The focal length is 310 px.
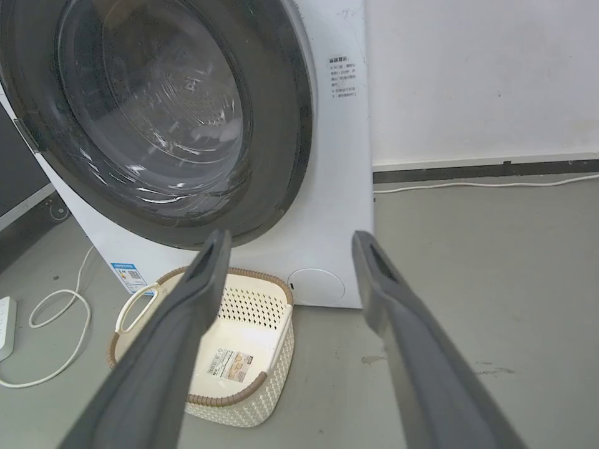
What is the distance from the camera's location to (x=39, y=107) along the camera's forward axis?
0.448 meters

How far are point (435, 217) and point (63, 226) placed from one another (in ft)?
4.671

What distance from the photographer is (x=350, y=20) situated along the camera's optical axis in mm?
333

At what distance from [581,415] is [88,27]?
91.3cm

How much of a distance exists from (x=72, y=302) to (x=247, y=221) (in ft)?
2.312

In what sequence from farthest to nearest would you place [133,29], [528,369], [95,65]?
[528,369]
[95,65]
[133,29]

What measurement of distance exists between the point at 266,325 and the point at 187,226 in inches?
10.79

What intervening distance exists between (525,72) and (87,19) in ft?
3.179

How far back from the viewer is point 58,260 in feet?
3.346

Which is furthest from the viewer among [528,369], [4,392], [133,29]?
[4,392]

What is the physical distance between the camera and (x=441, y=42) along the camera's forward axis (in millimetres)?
790

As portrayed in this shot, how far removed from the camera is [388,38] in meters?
0.806

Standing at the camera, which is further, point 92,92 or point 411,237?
point 411,237

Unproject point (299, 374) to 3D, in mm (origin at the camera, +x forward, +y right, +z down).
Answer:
(576, -1, 282)

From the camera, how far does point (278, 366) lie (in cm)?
47.9

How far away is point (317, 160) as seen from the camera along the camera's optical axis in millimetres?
441

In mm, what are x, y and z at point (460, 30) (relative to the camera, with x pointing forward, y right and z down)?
(767, 402, -488)

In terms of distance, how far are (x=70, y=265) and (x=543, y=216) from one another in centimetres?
142.7

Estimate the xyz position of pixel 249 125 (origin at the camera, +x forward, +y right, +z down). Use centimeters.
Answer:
(39.6, -6.6, -13.0)

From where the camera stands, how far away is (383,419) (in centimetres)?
49.5

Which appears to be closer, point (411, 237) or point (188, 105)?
point (188, 105)

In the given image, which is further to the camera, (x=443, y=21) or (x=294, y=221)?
(x=443, y=21)

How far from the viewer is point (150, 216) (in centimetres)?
52.9
